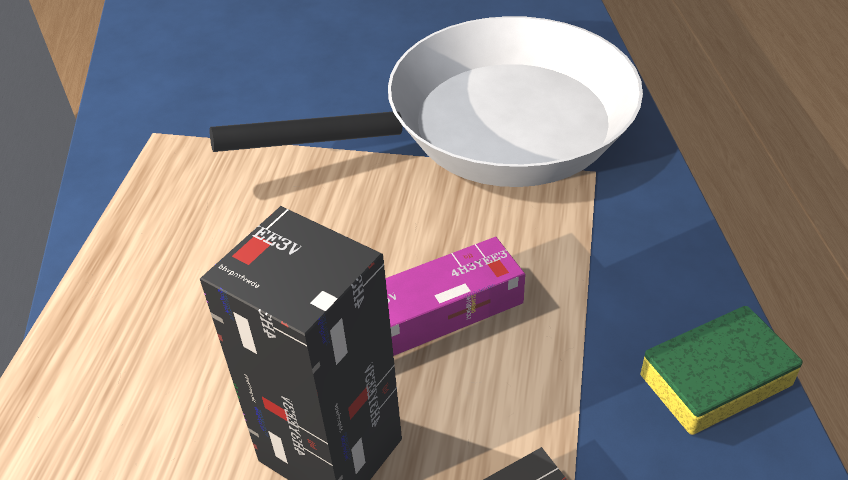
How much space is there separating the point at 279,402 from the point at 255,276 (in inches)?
3.55

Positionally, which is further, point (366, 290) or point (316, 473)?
point (316, 473)

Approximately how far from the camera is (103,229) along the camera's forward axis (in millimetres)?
793

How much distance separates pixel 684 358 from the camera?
63.6 cm

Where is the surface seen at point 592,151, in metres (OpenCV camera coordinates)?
(0.146, -0.077, 0.773)

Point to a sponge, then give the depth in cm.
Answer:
(720, 368), 62.8 cm

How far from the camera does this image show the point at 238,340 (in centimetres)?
50.9

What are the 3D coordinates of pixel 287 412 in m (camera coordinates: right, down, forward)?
(-0.082, 0.103, 0.534)

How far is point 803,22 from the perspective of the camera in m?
2.44

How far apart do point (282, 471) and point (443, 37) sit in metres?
0.49

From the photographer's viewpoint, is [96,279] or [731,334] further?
[96,279]

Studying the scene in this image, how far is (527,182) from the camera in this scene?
80.1 cm

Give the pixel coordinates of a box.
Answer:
[308, 348]

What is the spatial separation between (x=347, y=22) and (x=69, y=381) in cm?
52.7

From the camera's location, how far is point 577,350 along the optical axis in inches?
26.73

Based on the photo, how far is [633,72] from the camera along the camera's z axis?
2.801 ft

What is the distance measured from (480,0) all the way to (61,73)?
1.73 meters

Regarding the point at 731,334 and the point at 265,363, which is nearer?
the point at 265,363

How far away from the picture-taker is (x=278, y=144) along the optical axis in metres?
0.79
